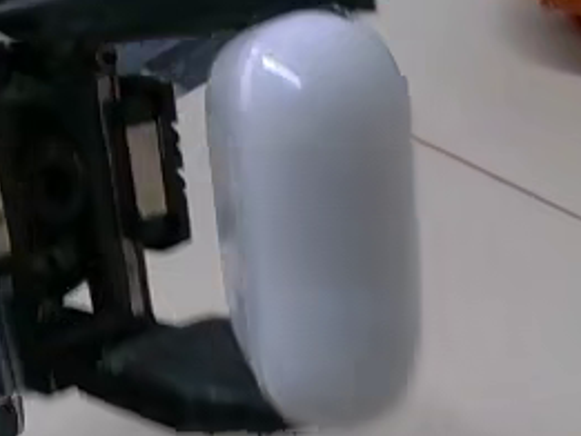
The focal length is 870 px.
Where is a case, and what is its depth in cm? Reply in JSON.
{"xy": [314, 216], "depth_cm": 9.3}
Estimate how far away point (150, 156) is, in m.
0.17
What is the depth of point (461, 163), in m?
0.42
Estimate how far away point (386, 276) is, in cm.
9.7
